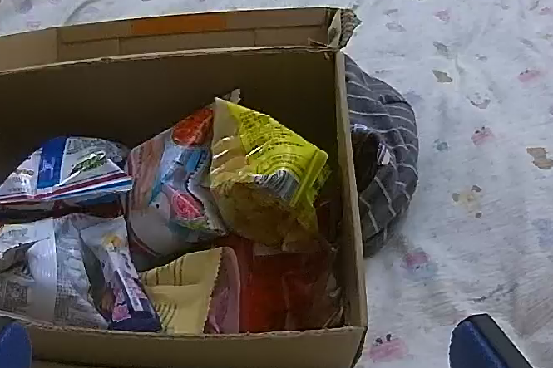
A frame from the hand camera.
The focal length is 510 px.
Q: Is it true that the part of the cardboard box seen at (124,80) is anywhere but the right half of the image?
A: yes
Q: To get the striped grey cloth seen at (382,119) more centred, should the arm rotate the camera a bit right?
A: yes
